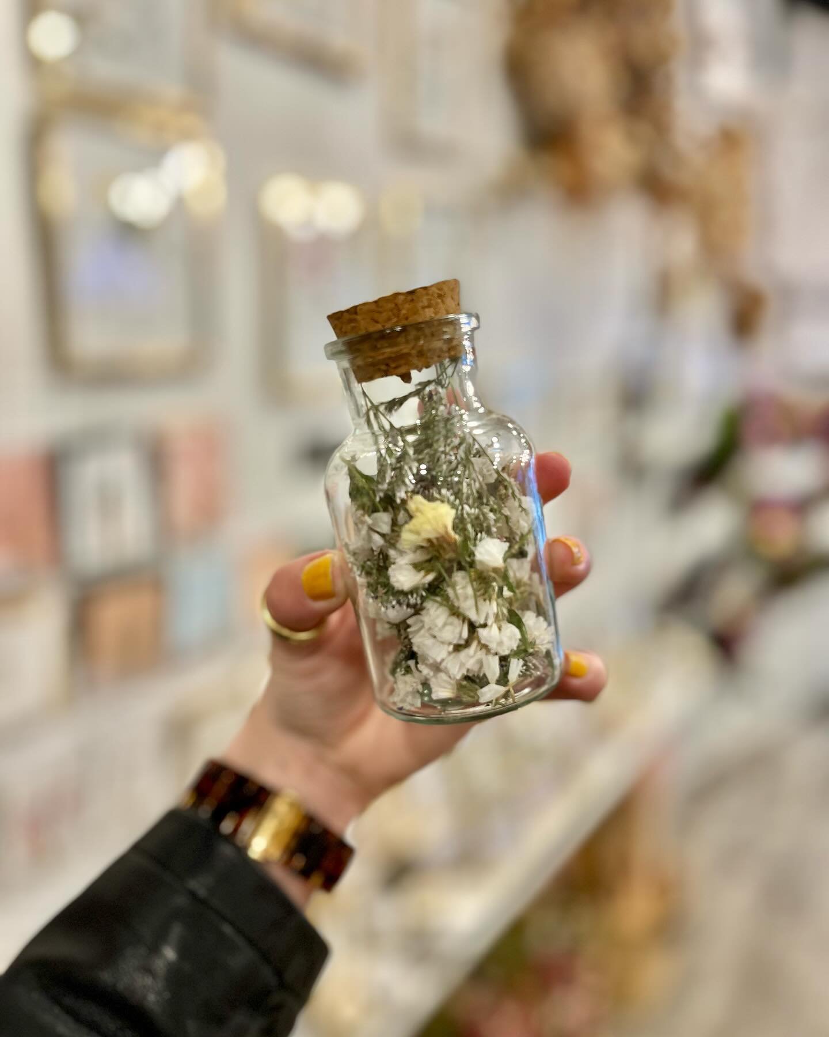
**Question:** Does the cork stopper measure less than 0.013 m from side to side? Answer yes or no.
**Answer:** no

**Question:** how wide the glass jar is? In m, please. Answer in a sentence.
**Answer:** A gripper closing on the glass jar needs an opening of about 0.054 m.

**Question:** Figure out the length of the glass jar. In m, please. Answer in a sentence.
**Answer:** The estimated length of the glass jar is 0.106 m.

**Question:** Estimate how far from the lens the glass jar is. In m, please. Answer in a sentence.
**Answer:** In camera coordinates, the glass jar has a depth of 0.361 m.

